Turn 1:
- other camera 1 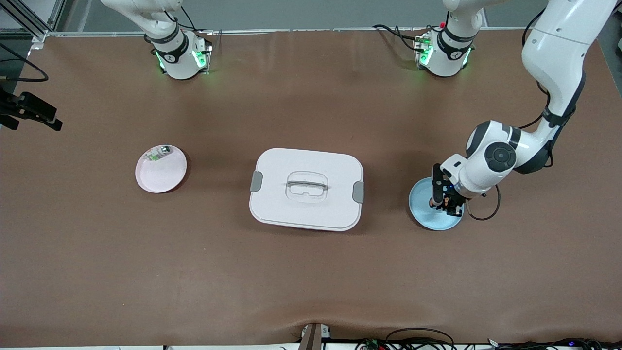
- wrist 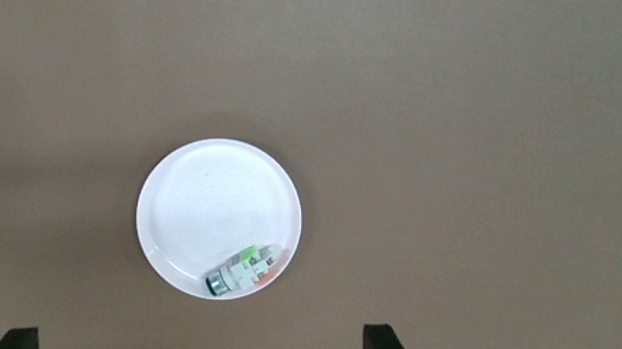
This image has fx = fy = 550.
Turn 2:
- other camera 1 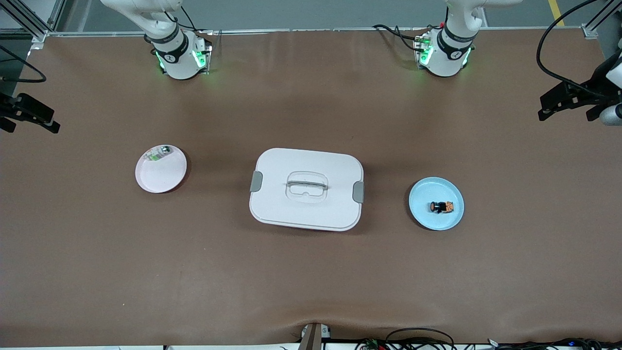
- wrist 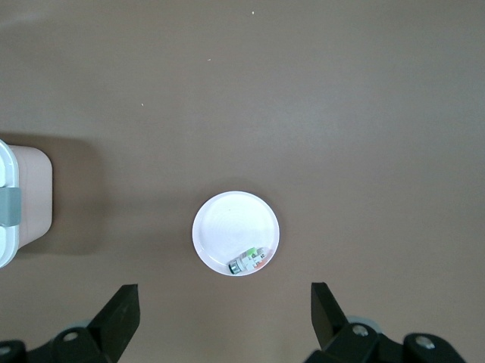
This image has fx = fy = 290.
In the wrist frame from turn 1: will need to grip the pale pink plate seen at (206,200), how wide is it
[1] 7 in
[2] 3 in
1
